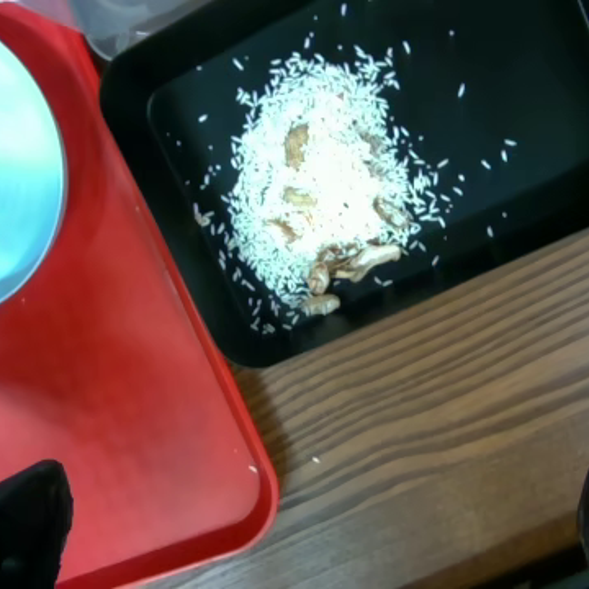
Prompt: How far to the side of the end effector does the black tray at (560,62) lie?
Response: 12.8 cm to the right, approximately.

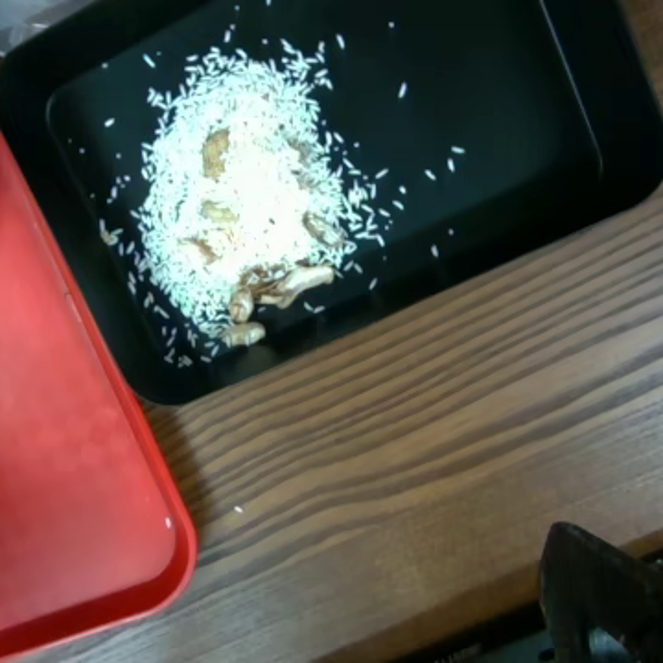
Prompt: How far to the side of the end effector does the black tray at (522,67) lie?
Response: 12.9 cm to the right, approximately.

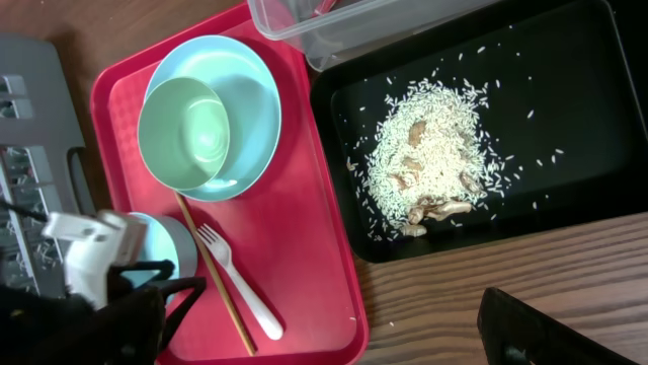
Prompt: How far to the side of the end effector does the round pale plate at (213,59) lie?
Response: 12.6 cm to the left, approximately.

